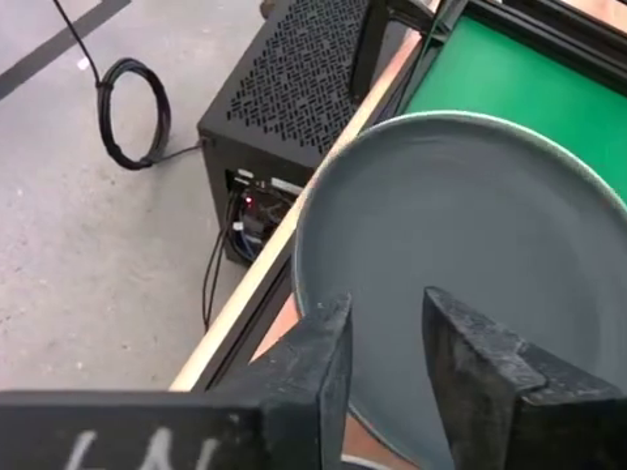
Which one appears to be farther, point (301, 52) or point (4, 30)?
point (4, 30)

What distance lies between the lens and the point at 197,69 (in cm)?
133.7

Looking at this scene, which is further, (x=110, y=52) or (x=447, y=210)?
(x=110, y=52)

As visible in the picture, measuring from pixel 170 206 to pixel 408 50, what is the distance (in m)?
0.923

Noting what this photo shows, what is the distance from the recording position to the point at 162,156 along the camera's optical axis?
1173 millimetres

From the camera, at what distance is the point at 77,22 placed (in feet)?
4.453

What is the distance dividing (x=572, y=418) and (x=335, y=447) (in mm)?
44

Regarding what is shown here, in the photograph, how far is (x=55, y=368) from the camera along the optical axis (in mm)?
967

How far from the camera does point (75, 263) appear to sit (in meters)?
1.068

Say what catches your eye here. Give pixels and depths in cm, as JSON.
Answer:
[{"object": "black box", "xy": [298, 105], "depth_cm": 60.5}, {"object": "dark grey plate", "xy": [493, 248], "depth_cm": 19.4}]

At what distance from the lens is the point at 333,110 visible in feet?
1.991

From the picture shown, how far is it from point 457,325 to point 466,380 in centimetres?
1.0

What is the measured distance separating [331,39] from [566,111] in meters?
0.420

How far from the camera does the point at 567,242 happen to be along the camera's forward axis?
0.195m

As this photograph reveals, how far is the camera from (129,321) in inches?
40.09

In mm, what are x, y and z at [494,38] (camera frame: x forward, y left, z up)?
(366, -162, 176)

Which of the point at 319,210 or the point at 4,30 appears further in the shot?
the point at 4,30

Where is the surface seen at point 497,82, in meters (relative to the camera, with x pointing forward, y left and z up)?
(0.345, -0.155, 0.129)
